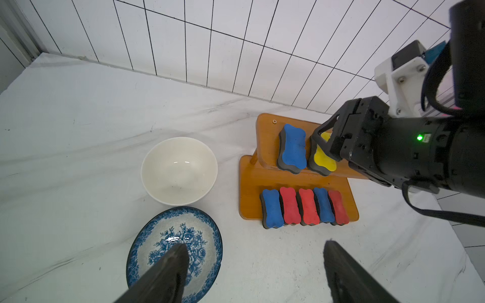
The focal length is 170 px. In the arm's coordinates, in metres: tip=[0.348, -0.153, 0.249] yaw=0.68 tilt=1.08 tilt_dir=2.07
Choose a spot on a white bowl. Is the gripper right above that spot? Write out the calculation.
White bowl: pixel (179, 165)
Spot straight below the gripper: (207, 263)
Offset right in the picture ≈ -0.073 m
Offset up in the picture ≈ 0.153 m
Picture right, in the arm's axes = (cos(yaw), sin(yaw)) = (cos(0.68), sin(0.68)) = (0.778, 0.629)
Picture up, in the arm's axes = (-sin(yaw), cos(yaw)) = (-0.629, 0.778)
Move = offset right · picture right + offset up · picture up = -0.073 · (0.778, 0.629) + 0.153 · (-0.629, 0.778) = (-0.153, 0.073) m
New position = tip + move = (0.348, -0.153) + (-0.153, 0.073) = (0.195, -0.080) m
Distance to move = √((-0.153)² + 0.073²) = 0.170 m
Lined up (within 0.02 m)? 0.170 ≥ 0.02, so no
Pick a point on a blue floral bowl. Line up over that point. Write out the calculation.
Blue floral bowl: pixel (182, 224)
Spot straight below the gripper: (207, 263)
Offset right in the picture ≈ -0.047 m
Offset up in the picture ≈ 0.051 m
Picture right, in the arm's axes = (cos(yaw), sin(yaw)) = (cos(0.68), sin(0.68)) = (0.778, 0.629)
Picture up, in the arm's axes = (-sin(yaw), cos(yaw)) = (-0.629, 0.778)
Move = offset right · picture right + offset up · picture up = -0.047 · (0.778, 0.629) + 0.051 · (-0.629, 0.778) = (-0.069, 0.010) m
New position = tip + move = (0.348, -0.153) + (-0.069, 0.010) = (0.279, -0.143) m
Distance to move = √((-0.069)² + 0.010²) = 0.070 m
Lined up to begin with (within 0.02 m)? 0.070 ≥ 0.02, so no
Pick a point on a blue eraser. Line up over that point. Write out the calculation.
Blue eraser: pixel (324, 208)
Spot straight below the gripper: (207, 263)
Offset right in the picture ≈ 0.226 m
Offset up in the picture ≈ 0.092 m
Picture right, in the arm's axes = (cos(yaw), sin(yaw)) = (cos(0.68), sin(0.68)) = (0.778, 0.629)
Picture up, in the arm's axes = (-sin(yaw), cos(yaw)) = (-0.629, 0.778)
Move = offset right · picture right + offset up · picture up = 0.226 · (0.778, 0.629) + 0.092 · (-0.629, 0.778) = (0.118, 0.214) m
New position = tip + move = (0.348, -0.153) + (0.118, 0.214) = (0.466, 0.061) m
Distance to move = √(0.118² + 0.214²) = 0.244 m
Lined up to begin with (within 0.02 m)? 0.244 ≥ 0.02, so no
